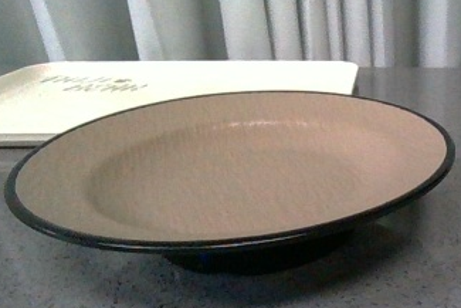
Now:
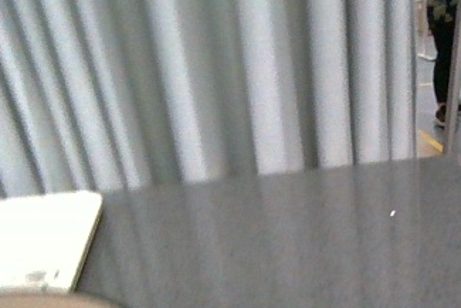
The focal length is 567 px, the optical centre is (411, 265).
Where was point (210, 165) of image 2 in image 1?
[449, 55]
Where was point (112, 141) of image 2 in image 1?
[369, 22]
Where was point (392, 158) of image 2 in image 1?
out of view
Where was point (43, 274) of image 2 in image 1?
hidden
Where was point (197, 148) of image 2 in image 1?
[441, 37]
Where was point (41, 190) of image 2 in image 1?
[303, 62]
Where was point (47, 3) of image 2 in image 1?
out of view
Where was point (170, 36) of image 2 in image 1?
out of view
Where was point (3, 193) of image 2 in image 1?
[273, 61]
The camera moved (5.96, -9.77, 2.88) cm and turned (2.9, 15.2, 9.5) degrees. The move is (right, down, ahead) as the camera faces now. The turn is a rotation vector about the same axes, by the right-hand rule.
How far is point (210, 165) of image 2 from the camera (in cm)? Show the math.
Same point in image 1: (449, 55)
Lens distortion: small
Corrected for the turn = (449, 55) rotated by (-2.9, -15.2, -9.5) degrees = (265, 91)
Shift in y = 91 - 165 = -74 px
Pixels from centre = 91 - 265 = -174 px
Depth = (focal length * move down - pixels from centre * move ahead) / shift = (567 * (-9.77) - (-174) * 2.88) / (-74) = (-5539.59 - (-501.12)) / (-74) = -5038.47 / (-74) = 68.1 cm
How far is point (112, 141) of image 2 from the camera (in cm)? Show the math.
Same point in image 1: (369, 22)
Lens distortion: small
Corrected for the turn = (369, 22) rotated by (-2.9, -15.2, -9.5) degrees = (174, 64)
Shift in y = 64 - 141 = -77 px
Pixels from centre = 64 - 265 = -201 px
Depth = (focal length * move down - pixels from centre * move ahead) / shift = (567 * (-9.77) - (-201) * 2.88) / (-77) = (-5539.59 - (-578.88)) / (-77) = -4960.71 / (-77) = 64.4 cm
